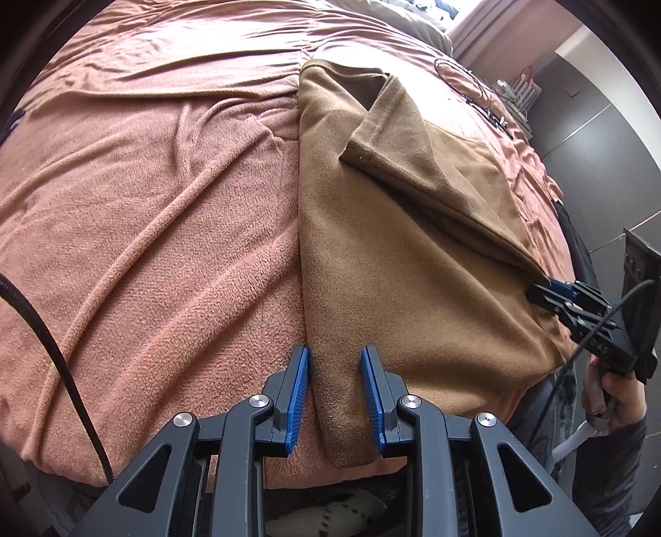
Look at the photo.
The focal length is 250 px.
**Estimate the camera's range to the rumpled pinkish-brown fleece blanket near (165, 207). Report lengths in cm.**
12.6 centimeters.

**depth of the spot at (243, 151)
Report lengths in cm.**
16.0 centimeters.

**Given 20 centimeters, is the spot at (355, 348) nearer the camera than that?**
Yep.

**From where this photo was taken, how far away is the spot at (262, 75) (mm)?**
201 millimeters.

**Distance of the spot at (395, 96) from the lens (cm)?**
14.8 centimeters.

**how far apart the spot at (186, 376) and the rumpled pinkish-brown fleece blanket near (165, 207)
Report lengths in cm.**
9.9 centimeters.

